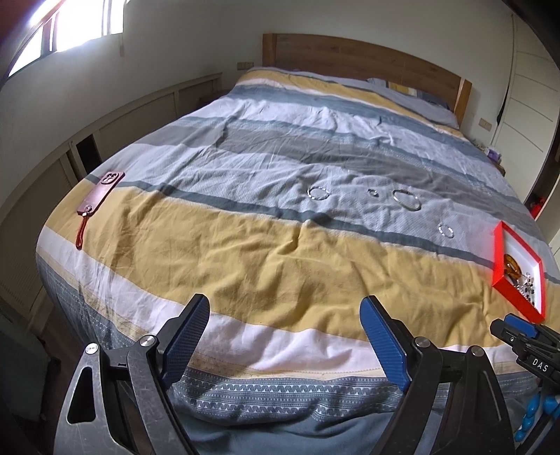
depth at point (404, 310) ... 22.8 centimetres
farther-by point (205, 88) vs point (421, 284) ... 127.0 centimetres
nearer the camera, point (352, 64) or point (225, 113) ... point (225, 113)
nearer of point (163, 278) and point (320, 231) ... point (163, 278)
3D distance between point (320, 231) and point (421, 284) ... 17.6 centimetres
